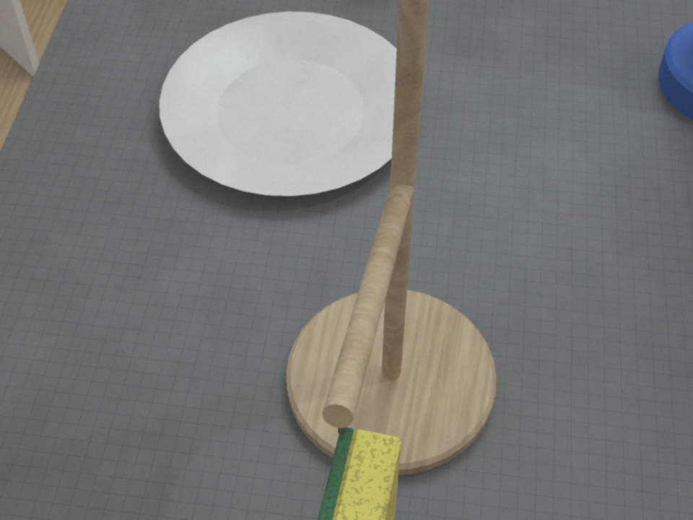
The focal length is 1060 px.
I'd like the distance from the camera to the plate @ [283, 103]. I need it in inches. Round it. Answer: In this image, the depth of the plate @ [283, 103] is roughly 37 inches.
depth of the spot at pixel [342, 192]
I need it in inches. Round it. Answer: Along the camera's viewing axis, the spot at pixel [342, 192] is 35 inches out.
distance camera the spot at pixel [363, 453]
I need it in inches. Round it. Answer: In this image, the depth of the spot at pixel [363, 453] is roughly 18 inches.
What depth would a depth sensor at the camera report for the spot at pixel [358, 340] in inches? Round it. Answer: From the lens, the spot at pixel [358, 340] is about 19 inches away.
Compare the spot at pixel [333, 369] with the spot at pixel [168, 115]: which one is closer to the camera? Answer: Of the spot at pixel [333, 369] and the spot at pixel [168, 115], the lower depth value goes to the spot at pixel [333, 369].
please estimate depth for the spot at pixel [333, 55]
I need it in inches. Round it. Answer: Measured from the camera, the spot at pixel [333, 55] is 38 inches away.
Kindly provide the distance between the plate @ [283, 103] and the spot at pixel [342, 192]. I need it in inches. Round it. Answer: distance from the plate @ [283, 103] to the spot at pixel [342, 192] is roughly 4 inches
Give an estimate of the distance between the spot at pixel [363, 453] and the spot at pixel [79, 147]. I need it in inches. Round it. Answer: The spot at pixel [363, 453] and the spot at pixel [79, 147] are 21 inches apart.
